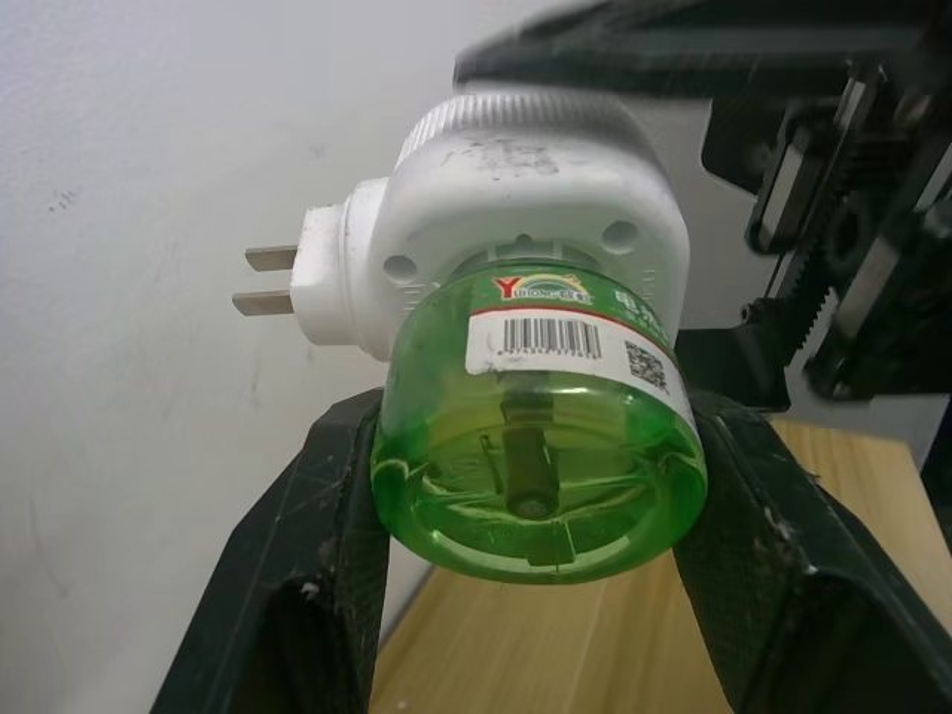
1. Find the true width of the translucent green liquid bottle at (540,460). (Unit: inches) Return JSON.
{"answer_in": 1.4}
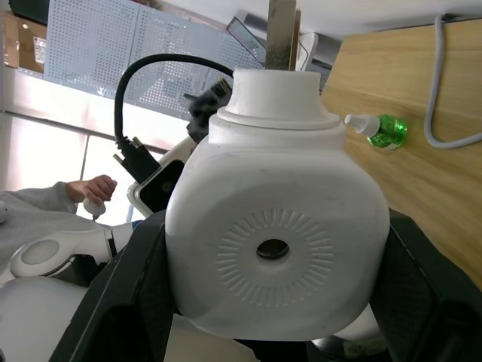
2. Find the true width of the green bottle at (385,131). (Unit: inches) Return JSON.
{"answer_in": 1.5}
